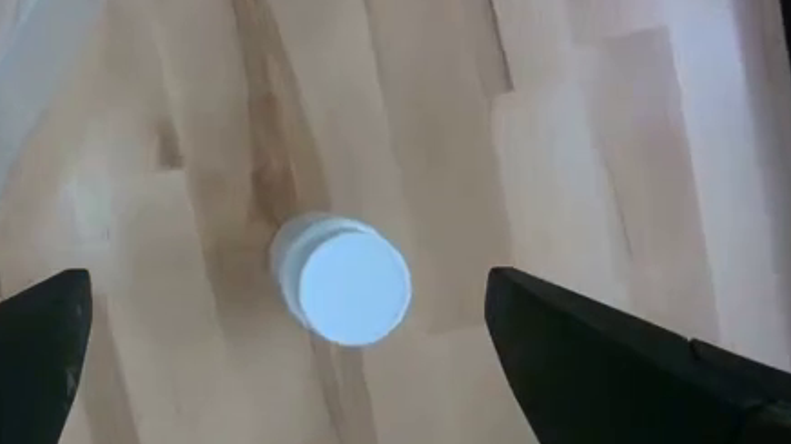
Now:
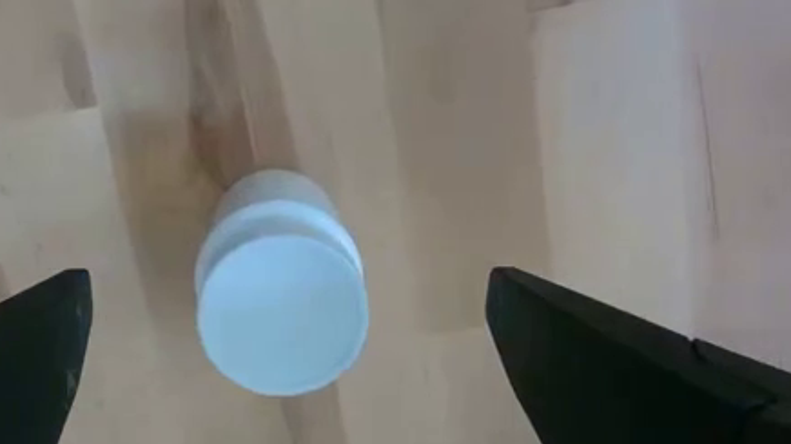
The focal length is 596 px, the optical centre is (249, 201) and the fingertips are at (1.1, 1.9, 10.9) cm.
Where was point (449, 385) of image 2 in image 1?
[455, 375]
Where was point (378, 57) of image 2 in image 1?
[386, 129]
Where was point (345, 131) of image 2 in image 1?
[365, 182]
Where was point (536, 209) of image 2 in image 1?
[503, 236]
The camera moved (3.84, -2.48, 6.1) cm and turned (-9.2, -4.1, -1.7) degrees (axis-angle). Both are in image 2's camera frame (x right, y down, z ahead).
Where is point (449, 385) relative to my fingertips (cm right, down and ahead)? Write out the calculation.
Same point in image 1: (455, 375)
Lens distortion: small
With the camera's turn undone = (455, 375) rotated by (9.2, 4.1, 1.7) degrees = (492, 285)
Parallax in y = 285 - 385 = -100 px
Pixels from centre = 285 - 201 = 84 px
Depth = (focal length * move down - pixels from centre * move ahead) / parallax = (596 * (-2.48) - 84 * 6.1) / (-100) = (-1478.08 - 512.4) / (-100) = -1990.48 / (-100) = 19.9 cm
Right of the camera = (x - centre x) * depth / focal length = (449 - 249) * 19.9 / 596 = 6.7 cm
Down from the camera = (y - centre y) * depth / focal length = (385 - 201) * 19.9 / 596 = 6.1 cm
From the fingertips = (right, down, depth) - fingertips = (6.7, 6.1, 19.9) - (1.1, 1.9, 10.9) = (5.6, 4.2, 9.0) cm
Would closing now pinch that exact spot? no
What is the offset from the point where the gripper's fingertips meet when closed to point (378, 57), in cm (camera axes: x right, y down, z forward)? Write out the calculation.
Same point in image 1: (386, 129)
Lens distortion: small
With the camera's turn undone = (386, 129) rotated by (9.2, 4.1, 1.7) degrees = (441, 32)
Parallax in x = 441 - 378 = 63 px
Pixels from centre = 441 - 249 = 192 px
Depth = (focal length * move right - pixels from centre * move ahead) / parallax = (596 * 3.84 - 192 * 6.1) / 63 = (2288.64 - 1171.2) / 63 = 1117.44 / 63 = 17.7 cm
Right of the camera = (x - centre x) * depth / focal length = (378 - 249) * 17.7 / 596 = 3.8 cm
Down from the camera = (y - centre y) * depth / focal length = (57 - 201) * 17.7 / 596 = -4.3 cm
From the fingertips = (right, down, depth) - fingertips = (3.8, -4.3, 17.7) - (1.1, 1.9, 10.9) = (2.7, -6.2, 6.8) cm
Would closing now pinch that exact spot? no
